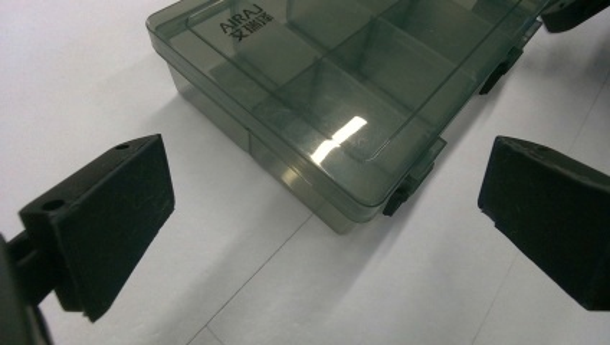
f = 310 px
The nearer to the camera, of the surface at column 314, row 118 and the surface at column 320, row 213, is the surface at column 314, row 118.
The surface at column 320, row 213 lies at a distance from the surface at column 147, row 166 of about 91 mm.
The depth of the surface at column 317, row 23 is 201 mm.
As far as I can tell, the surface at column 495, row 279 is 154 mm from the camera.
When the surface at column 79, row 132 and the surface at column 147, row 166 are compared by distance to the camera, the closer is the surface at column 147, row 166.
